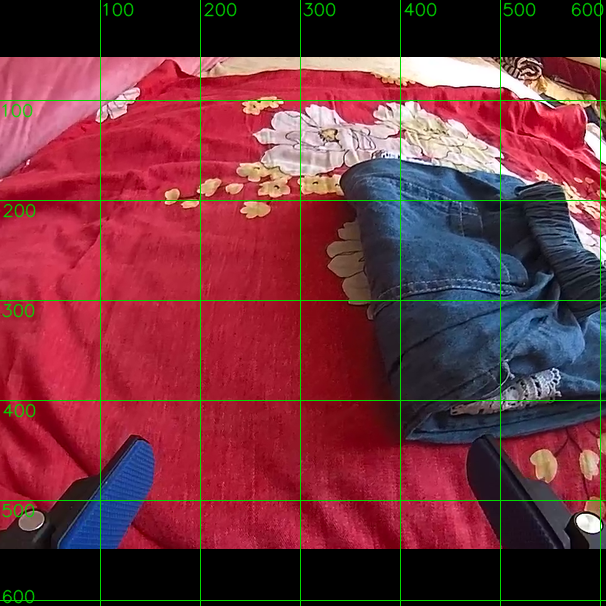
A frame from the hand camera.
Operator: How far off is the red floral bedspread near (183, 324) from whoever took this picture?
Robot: 210 mm
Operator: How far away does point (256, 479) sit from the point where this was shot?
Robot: 154 mm
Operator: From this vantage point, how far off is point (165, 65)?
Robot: 548 mm
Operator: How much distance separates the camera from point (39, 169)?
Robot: 331 mm
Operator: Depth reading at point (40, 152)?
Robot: 406 mm
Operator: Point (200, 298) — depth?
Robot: 224 mm
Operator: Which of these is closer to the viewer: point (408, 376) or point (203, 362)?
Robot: point (408, 376)
